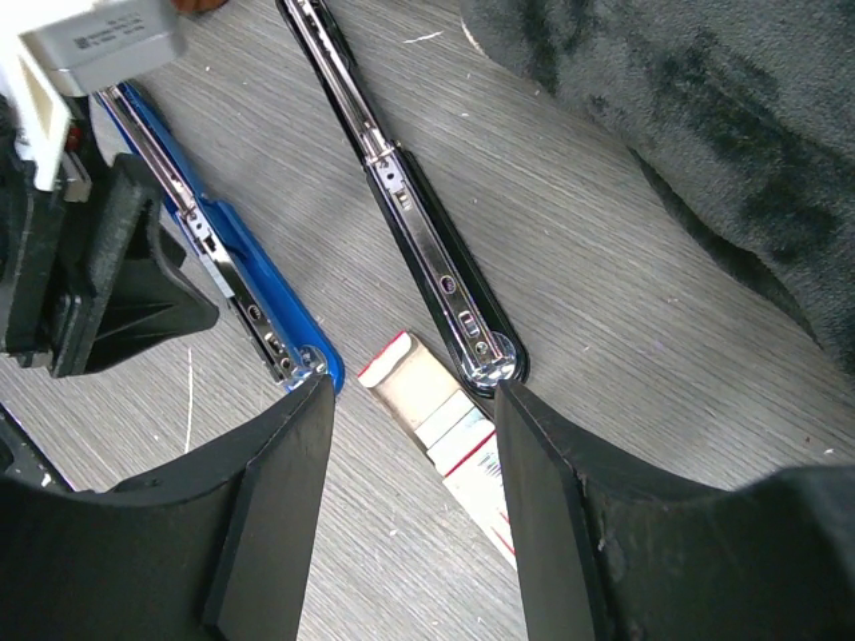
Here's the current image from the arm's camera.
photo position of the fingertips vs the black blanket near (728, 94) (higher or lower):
Lower.
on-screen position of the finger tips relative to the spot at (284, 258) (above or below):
Below.
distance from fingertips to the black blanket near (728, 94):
12.7cm.
